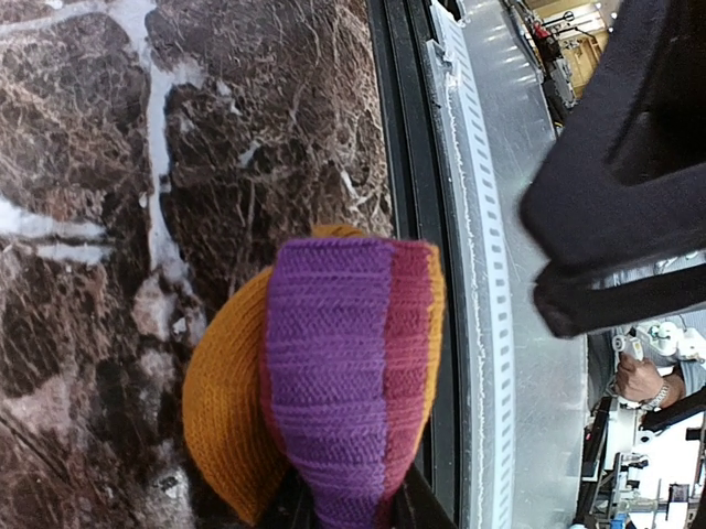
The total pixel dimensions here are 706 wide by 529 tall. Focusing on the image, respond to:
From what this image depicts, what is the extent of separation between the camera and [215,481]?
0.242ft

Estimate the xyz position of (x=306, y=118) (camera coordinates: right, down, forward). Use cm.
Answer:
(-1.3, -5.1, 12.5)

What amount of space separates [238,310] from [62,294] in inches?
1.57

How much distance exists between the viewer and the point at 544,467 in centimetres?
29.2

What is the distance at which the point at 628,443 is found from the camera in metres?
0.637

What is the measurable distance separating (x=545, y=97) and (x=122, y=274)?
71.1cm

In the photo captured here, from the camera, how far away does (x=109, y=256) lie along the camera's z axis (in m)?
0.074

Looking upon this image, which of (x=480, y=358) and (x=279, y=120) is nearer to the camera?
(x=279, y=120)

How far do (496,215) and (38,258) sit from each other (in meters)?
0.247

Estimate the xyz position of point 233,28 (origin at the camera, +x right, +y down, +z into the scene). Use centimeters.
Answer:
(-3.7, -7.9, 10.5)

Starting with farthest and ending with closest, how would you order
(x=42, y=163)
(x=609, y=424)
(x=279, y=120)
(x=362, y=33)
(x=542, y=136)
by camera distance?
(x=609, y=424), (x=542, y=136), (x=362, y=33), (x=279, y=120), (x=42, y=163)

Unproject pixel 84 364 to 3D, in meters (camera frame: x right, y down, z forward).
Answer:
(-0.055, 0.021, 0.066)

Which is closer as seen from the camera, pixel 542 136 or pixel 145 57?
pixel 145 57

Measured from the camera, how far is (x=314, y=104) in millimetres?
129

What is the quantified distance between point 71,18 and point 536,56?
0.704 m

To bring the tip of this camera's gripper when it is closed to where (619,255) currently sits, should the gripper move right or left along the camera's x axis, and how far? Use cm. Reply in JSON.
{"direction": "right", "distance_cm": 3.8}

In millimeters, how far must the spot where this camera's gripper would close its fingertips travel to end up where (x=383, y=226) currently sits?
90

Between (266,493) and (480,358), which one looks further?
(480,358)

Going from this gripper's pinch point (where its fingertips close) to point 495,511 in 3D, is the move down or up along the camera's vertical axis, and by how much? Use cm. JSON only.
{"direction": "down", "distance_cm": 11.0}

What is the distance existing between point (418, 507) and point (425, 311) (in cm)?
4.0

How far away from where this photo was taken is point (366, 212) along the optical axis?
0.143 metres

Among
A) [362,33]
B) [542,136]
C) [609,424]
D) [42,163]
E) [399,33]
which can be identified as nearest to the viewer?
[42,163]

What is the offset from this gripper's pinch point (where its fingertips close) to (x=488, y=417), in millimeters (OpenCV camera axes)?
(81, 35, 105)

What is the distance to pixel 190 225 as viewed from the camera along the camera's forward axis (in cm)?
9.0

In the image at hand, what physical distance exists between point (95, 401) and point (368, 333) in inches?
2.40

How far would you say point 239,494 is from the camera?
75mm

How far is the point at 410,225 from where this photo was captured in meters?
0.164
